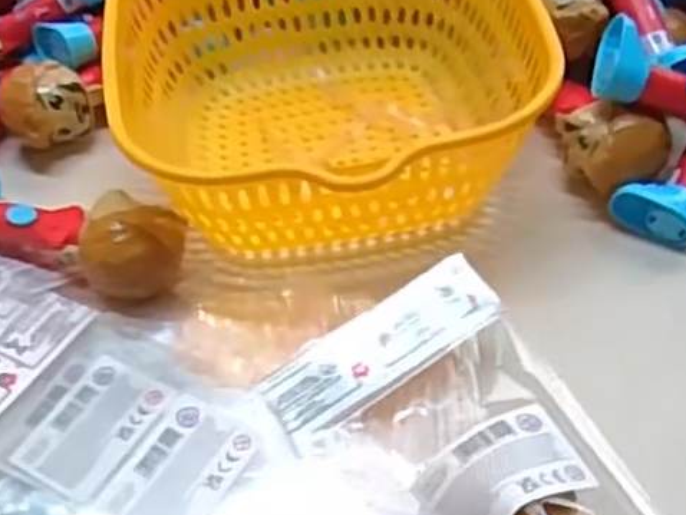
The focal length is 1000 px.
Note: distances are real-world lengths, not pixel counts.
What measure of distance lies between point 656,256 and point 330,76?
20.2cm

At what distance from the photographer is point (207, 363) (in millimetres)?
417

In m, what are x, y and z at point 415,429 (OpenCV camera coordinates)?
(0.029, 0.068, 0.395)

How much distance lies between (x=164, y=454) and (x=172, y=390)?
1.16 inches

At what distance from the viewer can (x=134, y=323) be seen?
0.44 metres

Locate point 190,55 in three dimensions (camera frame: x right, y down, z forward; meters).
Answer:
(-0.082, -0.108, 0.535)

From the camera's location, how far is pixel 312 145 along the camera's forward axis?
0.52 m

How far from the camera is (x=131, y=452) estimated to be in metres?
0.39

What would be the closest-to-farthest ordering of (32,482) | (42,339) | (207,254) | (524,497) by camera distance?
(524,497) → (32,482) → (42,339) → (207,254)

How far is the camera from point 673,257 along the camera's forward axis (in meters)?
0.45

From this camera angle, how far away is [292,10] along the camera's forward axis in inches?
21.42

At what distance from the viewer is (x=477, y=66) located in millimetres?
508

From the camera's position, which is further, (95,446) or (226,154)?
(226,154)

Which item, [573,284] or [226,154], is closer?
[573,284]

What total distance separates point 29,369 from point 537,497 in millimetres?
222

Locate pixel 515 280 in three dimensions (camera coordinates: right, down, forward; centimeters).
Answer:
(7.9, 1.1, 45.7)

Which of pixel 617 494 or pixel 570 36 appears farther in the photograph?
pixel 570 36

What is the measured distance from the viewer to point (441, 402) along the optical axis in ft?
1.33

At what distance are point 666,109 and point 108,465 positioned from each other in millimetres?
286

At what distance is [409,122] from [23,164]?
0.668 feet

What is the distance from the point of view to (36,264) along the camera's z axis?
47.8 cm

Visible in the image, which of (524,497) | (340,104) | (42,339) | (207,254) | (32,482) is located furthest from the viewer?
(340,104)

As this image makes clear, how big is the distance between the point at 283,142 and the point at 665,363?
8.60 inches
